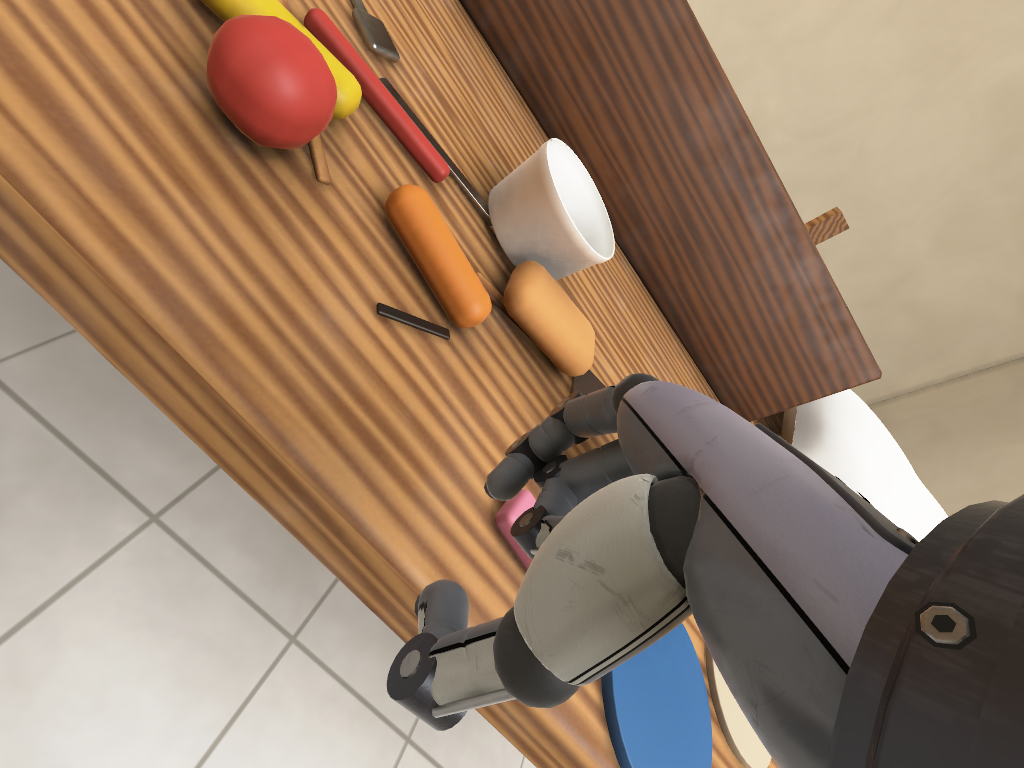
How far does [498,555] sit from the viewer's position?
236 mm

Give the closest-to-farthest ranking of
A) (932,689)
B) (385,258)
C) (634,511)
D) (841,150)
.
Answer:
(932,689), (634,511), (385,258), (841,150)

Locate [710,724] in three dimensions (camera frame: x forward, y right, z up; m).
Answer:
(0.303, 0.129, -0.221)

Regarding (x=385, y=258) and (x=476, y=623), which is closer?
(x=476, y=623)

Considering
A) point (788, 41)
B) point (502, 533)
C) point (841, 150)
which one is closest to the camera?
point (502, 533)

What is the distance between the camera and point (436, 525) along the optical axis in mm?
215

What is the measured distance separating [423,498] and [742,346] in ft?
1.710

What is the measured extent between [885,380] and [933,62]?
1.741m

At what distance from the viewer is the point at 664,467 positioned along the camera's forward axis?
86 mm

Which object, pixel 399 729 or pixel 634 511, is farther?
pixel 399 729

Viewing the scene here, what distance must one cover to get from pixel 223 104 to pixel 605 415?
0.685 feet

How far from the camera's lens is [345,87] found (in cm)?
25.1

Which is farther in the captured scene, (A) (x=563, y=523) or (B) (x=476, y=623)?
(B) (x=476, y=623)

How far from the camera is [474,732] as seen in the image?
3.202 ft

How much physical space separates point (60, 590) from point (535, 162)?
2.637 feet

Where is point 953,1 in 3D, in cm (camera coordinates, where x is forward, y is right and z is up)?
(207.4, 195.6, 169.5)

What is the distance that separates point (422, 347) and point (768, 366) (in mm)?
515

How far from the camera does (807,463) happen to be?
0.077m

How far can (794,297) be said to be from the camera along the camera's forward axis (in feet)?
1.802

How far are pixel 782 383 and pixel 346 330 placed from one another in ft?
1.899

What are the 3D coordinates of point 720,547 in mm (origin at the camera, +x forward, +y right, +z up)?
(66, 29, -23)

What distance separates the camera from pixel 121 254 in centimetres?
16.1

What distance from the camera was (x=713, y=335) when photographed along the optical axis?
60.6 centimetres
